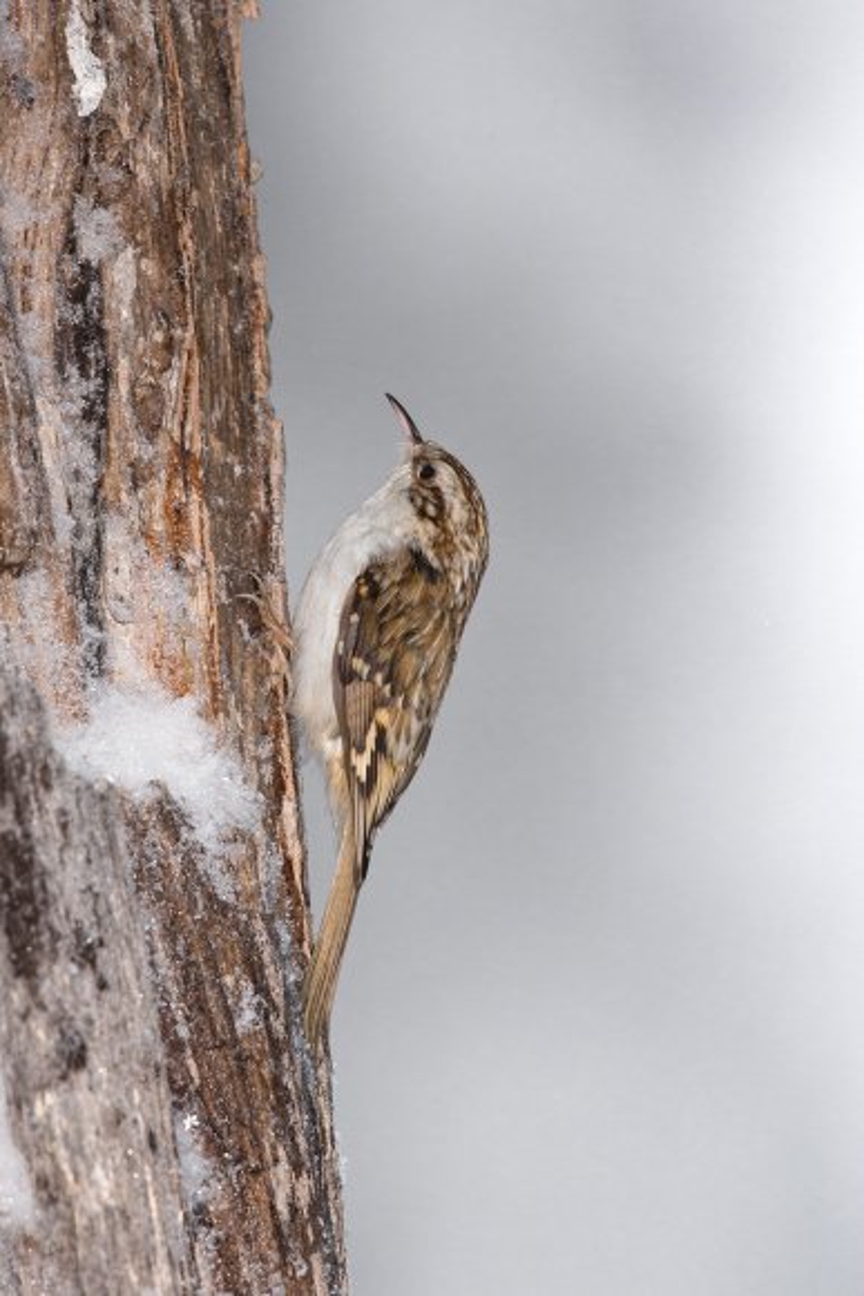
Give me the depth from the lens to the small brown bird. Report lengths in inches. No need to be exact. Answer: Approximately 19 in.
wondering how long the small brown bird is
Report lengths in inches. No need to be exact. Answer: About 4 in.
